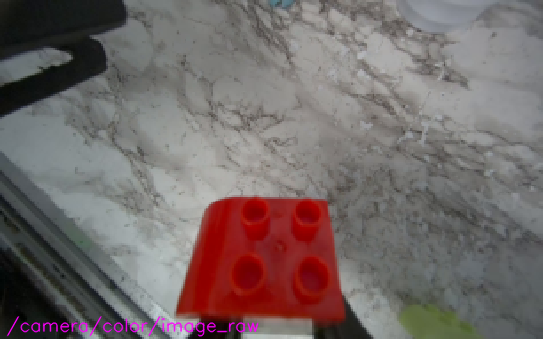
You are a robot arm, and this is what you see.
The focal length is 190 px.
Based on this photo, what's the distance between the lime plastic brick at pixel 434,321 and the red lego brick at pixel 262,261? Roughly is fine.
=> About 19 cm, straight-line.
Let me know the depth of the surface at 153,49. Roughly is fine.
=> Roughly 24 cm from the viewpoint.
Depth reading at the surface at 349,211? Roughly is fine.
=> I'd say 20 cm.
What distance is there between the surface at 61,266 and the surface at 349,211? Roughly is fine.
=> Around 33 cm.
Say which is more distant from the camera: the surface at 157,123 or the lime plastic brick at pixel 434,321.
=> That would be the surface at 157,123.
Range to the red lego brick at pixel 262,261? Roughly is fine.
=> About 6 cm from the camera.
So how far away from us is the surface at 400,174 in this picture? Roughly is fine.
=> 20 cm.
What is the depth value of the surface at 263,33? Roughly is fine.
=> About 24 cm.
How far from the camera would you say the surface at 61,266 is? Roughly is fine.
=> Roughly 22 cm from the viewpoint.
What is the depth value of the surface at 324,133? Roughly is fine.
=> Around 21 cm.
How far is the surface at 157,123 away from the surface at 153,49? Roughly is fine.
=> They're about 9 cm apart.
